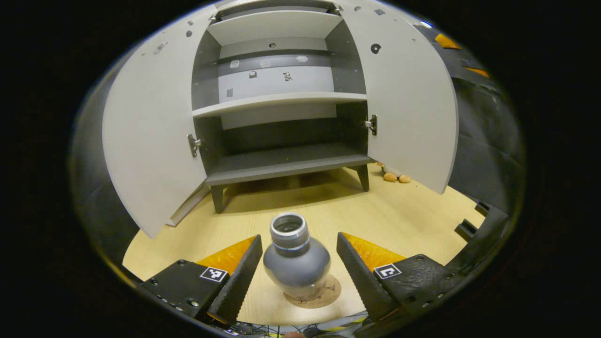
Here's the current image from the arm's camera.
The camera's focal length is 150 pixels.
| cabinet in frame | Yep |
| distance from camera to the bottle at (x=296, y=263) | 3.8 in |
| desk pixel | (x=398, y=216) |
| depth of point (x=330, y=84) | 21.2 in |
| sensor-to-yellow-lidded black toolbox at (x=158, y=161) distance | No yellow-lidded black toolbox visible |
